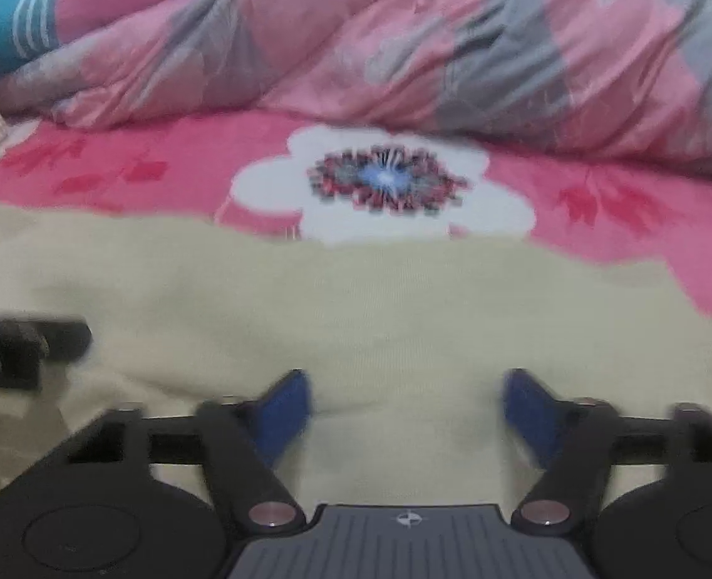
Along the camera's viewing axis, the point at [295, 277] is 19.8 centimetres out.
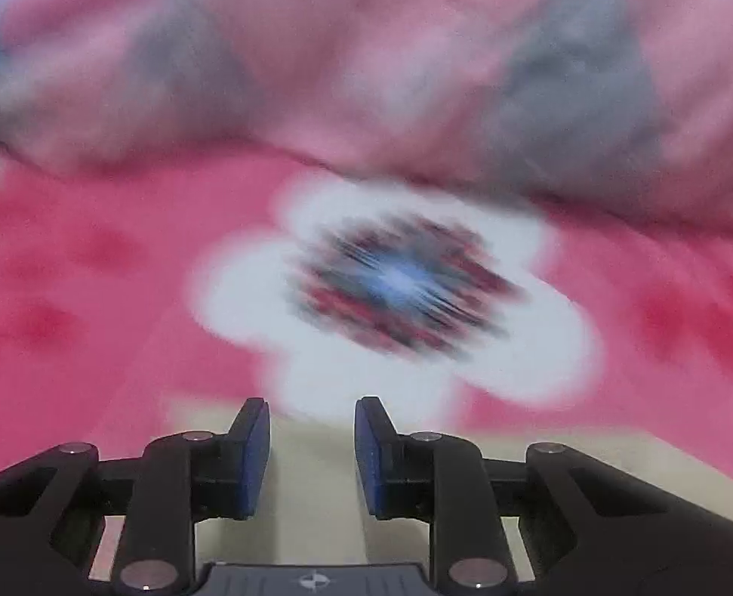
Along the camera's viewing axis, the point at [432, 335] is 32.9 centimetres out.
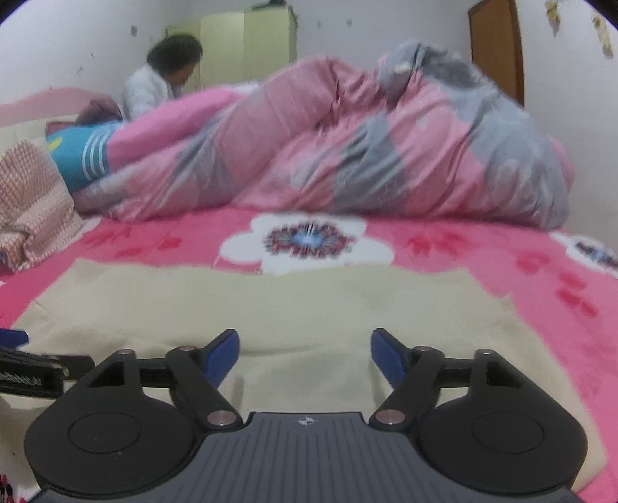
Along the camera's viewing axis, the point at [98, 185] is 53.7 centimetres out.
